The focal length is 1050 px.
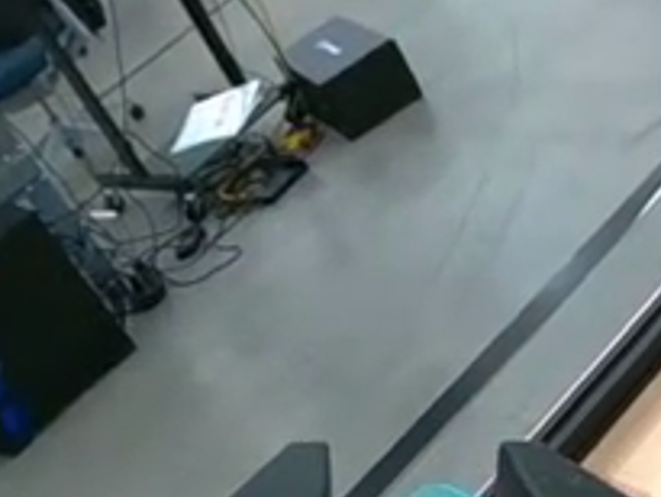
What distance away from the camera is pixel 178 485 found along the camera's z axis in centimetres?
230.3

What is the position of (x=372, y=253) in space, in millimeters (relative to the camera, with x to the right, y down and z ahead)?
(110, 15, 2734)

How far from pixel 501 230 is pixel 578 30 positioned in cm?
97.3

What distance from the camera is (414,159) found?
3.055 meters

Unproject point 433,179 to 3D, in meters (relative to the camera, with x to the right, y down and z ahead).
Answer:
(0.285, -0.188, 2.908)

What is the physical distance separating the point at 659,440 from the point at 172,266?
111.44 inches

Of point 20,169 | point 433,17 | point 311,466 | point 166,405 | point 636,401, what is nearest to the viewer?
point 311,466

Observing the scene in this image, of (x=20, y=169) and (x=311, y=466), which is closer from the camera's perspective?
(x=311, y=466)

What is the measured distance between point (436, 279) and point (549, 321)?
398 mm

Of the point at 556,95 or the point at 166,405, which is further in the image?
the point at 556,95

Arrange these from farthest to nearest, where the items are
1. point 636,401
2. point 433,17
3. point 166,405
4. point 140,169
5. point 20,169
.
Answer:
point 433,17
point 140,169
point 20,169
point 166,405
point 636,401

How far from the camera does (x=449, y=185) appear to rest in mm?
2822

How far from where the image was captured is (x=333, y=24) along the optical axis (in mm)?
3673

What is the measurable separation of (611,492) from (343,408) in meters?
2.187

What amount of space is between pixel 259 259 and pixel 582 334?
1182 mm

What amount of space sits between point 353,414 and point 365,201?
3.026 ft

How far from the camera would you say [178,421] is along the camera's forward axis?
2.520 m

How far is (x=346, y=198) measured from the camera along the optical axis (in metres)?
3.072

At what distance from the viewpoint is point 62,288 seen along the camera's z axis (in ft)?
9.082

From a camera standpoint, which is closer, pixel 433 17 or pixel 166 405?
pixel 166 405

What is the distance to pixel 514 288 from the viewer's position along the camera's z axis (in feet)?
7.566

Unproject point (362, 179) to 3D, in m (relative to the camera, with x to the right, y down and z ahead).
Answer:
(0.096, -0.202, 3.124)

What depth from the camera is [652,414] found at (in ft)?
1.760
